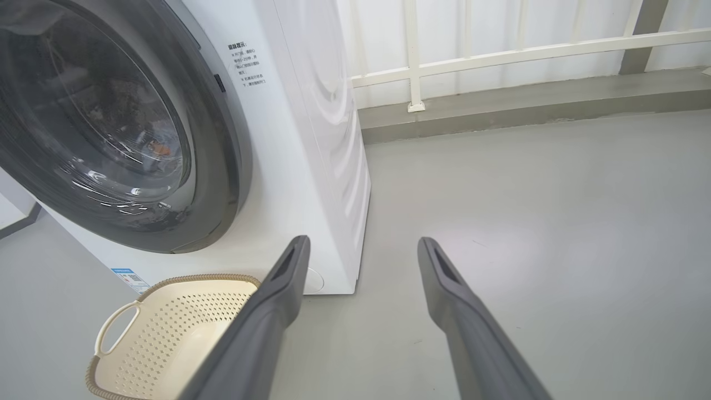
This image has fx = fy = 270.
The white railing @ <501, 57> from point <614, 23>, distance?
1: 19.8 centimeters
2: 40.2 centimeters
2

camera to the white railing @ <501, 57> longer than camera to point <59, 99>?
1: Yes
2: No
1

camera to point <614, 23> distance pls
1: 92.0 centimeters
2: 50.6 centimeters
3: 303.7 centimeters
4: 167.1 centimeters
1

From where this photo was taken, how far away is point <338, 188>?
1: 98.5 centimeters
2: 49.8 centimeters
2

What's the depth of point <223, 264> in this frame?
1: 5.7 centimeters
2: 54.0 centimeters
3: 25.5 centimeters
4: 12.1 centimeters
2

Measure how far point <518, 260> and point <291, 54> are from each other.
1: 40.1 centimeters
2: 56.5 centimeters
2

Tell me which of point <291, 54> and point <518, 260> sits nearer to the lens.
1: point <291, 54>
2: point <518, 260>
1

